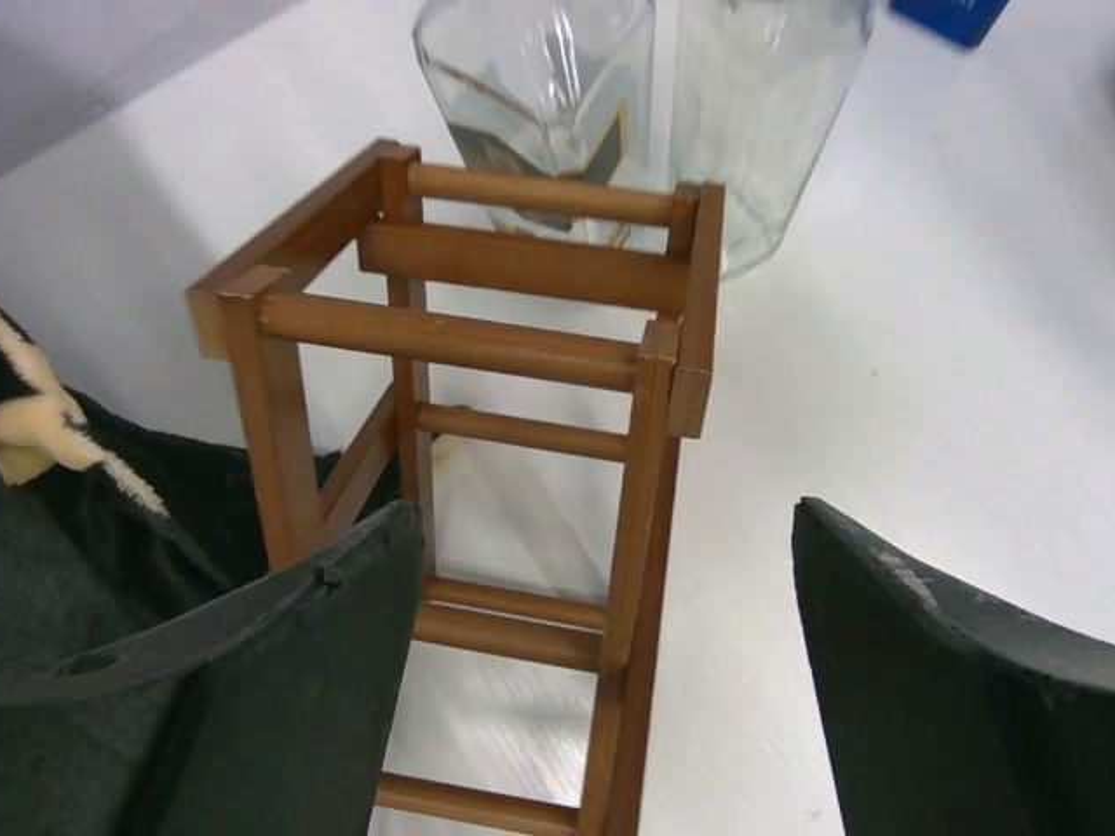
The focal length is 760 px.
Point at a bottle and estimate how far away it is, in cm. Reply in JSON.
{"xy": [539, 65], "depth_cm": 23.4}
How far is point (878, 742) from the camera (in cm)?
10.0
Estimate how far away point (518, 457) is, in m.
0.412
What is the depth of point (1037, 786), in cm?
6.3
